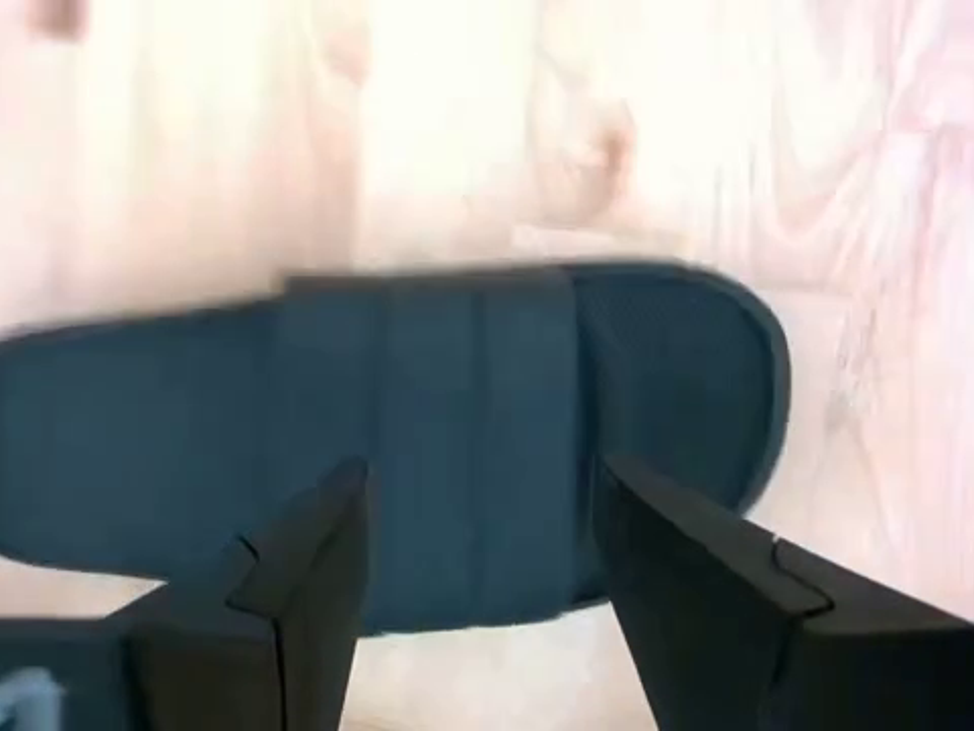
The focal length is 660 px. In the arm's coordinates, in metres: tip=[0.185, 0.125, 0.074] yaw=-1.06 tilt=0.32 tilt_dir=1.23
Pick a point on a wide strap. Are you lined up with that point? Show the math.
Wide strap: pixel (465, 386)
Spot straight below the gripper: (503, 429)
Offset right in the image ≈ -0.009 m
Offset up in the image ≈ 0.009 m
Image right, in the arm's axes = (cos(yaw), sin(yaw)) = (cos(-1.06), sin(-1.06)) = (0.489, -0.872)
Image up, in the arm's axes = (-sin(yaw), cos(yaw)) = (0.872, 0.489)
Move = offset right · image right + offset up · image up = -0.009 · (0.489, -0.872) + 0.009 · (0.872, 0.489) = (0.003, 0.012) m
New position = tip + move = (0.185, 0.125) + (0.003, 0.012) = (0.188, 0.137) m
Distance to move = √(0.003² + 0.012²) = 0.012 m
Lined up (within 0.02 m)? 0.012 < 0.02, so yes
